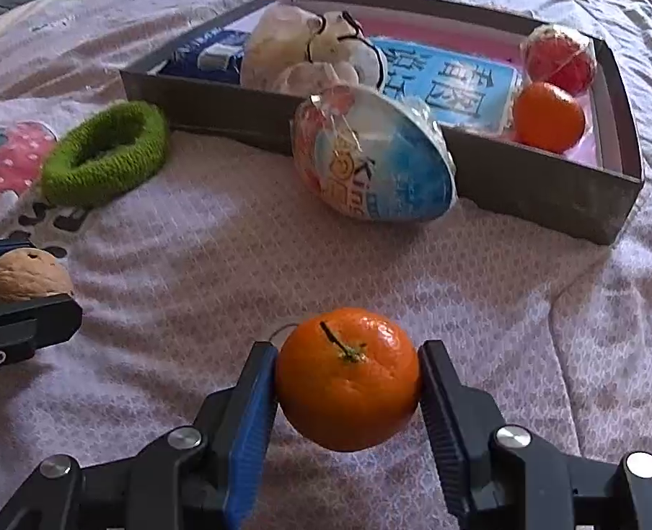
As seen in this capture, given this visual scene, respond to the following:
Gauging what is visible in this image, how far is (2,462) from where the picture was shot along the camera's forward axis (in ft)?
0.380

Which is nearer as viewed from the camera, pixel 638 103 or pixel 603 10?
pixel 638 103

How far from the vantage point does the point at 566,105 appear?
19.2 cm

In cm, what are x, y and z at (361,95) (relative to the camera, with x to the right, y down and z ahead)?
(1.3, -6.3, 15.6)

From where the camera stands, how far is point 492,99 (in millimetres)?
255

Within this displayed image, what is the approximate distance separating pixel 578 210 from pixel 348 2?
0.306 meters

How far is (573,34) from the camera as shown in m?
0.226

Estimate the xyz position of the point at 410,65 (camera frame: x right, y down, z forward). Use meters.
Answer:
(0.058, -0.141, 0.287)

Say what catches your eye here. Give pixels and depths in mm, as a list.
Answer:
- stemmed orange tangerine (348, 379): 100 mm
- grey cardboard tray (543, 183): 173 mm

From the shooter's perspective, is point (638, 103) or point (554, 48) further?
point (638, 103)

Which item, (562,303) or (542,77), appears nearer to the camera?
(562,303)

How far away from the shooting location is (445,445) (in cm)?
8.1

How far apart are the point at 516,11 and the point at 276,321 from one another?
44.0 cm

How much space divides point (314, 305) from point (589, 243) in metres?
0.127

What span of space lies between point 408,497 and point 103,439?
100 mm

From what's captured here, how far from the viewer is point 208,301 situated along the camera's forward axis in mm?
164

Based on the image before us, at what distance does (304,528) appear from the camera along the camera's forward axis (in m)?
0.111

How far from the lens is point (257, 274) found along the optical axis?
0.556ft
